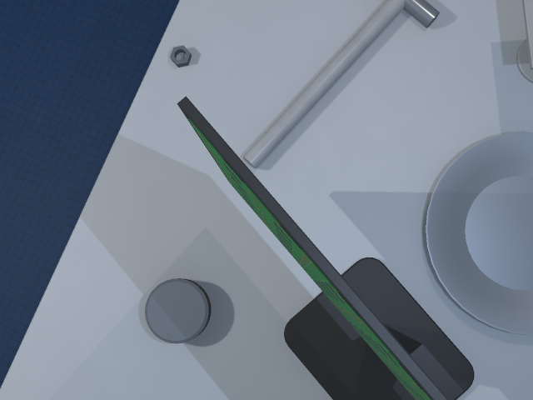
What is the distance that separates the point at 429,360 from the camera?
23.27 inches

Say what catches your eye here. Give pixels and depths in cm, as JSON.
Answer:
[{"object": "monitor", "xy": [330, 330], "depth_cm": 86.3}, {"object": "nut", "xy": [181, 50], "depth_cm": 91.8}]

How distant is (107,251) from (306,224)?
0.920 ft

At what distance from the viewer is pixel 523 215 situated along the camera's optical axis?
2.875 ft

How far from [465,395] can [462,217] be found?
237 mm

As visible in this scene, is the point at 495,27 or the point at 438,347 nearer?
the point at 438,347

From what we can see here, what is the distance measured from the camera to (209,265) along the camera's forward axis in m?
0.889

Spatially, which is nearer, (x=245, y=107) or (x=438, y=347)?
(x=438, y=347)

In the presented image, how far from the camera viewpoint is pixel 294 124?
88.9cm

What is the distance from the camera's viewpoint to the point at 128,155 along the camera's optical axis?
35.91 inches

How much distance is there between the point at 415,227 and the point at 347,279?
119 millimetres

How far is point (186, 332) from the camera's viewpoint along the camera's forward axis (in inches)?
33.27

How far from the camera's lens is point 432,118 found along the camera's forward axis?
0.901 m

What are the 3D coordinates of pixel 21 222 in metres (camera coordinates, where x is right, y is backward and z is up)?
(-0.603, -1.585, -0.054)

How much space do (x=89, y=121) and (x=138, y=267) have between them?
81.6cm

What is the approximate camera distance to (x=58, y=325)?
88.8cm

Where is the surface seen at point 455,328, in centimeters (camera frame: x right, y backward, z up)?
(25.5, -86.6, -17.3)

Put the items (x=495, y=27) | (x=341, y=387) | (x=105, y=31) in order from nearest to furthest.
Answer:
(x=341, y=387) → (x=495, y=27) → (x=105, y=31)
